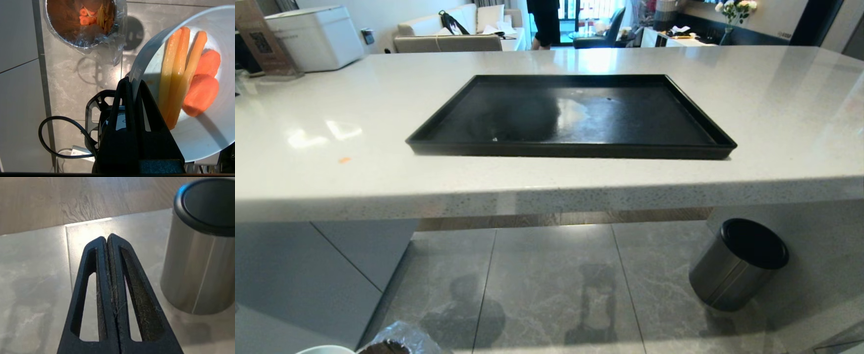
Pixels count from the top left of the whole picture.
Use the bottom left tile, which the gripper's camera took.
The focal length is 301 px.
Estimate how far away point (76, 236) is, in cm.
103.4
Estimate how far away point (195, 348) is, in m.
0.749
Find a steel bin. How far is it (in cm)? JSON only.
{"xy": [215, 242], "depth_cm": 61.8}
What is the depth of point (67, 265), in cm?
96.0
